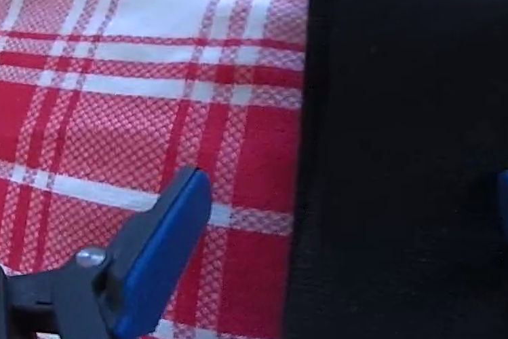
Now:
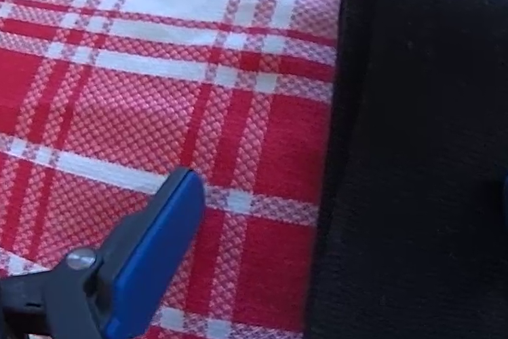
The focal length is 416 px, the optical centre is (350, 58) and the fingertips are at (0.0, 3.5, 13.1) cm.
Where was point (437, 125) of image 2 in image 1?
[404, 127]
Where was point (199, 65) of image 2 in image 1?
[177, 82]
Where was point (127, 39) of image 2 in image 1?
[111, 61]
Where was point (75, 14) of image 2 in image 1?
[63, 41]
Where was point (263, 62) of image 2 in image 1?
[238, 74]
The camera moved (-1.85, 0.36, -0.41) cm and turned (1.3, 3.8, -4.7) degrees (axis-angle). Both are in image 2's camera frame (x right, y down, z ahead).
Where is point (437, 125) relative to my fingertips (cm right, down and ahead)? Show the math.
Match in image 1: (404, 127)
Lens distortion: small
Corrected for the turn = (404, 127) rotated by (-1.3, -3.8, 4.7) degrees = (370, 139)
Parallax in x = 370 - 437 = -67 px
Pixels from centre = 370 - 350 = 20 px
Depth = (focal length * move right - pixels from centre * move ahead) / parallax = (416 * (-1.85) - 20 * (-0.41)) / (-67) = (-769.6 - (-8.2)) / (-67) = -761.4 / (-67) = 11.4 cm
Right of the camera = (x - centre x) * depth / focal length = (437 - 350) * 11.4 / 416 = 2.4 cm
Down from the camera = (y - centre y) * depth / focal length = (125 - 58) * 11.4 / 416 = 1.8 cm
From the fingertips = (right, down, depth) - fingertips = (2.4, 1.8, 11.4) - (0.0, 3.5, 13.1) = (2.4, -1.7, -1.7) cm
If I closed now, would that point be between the fingertips? no
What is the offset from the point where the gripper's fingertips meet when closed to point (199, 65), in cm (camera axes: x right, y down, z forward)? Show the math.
Match in image 1: (177, 82)
Lens distortion: too large to triangulate
Estimated depth: about 13.8 cm
Right of the camera: about -5.2 cm
Down from the camera: about 0.2 cm
From the fingertips = (right, down, depth) - fingertips = (-5.2, 0.2, 13.8) - (0.0, 3.5, 13.1) = (-5.2, -3.3, 0.7) cm
If I closed now, would that point be between the fingertips? no
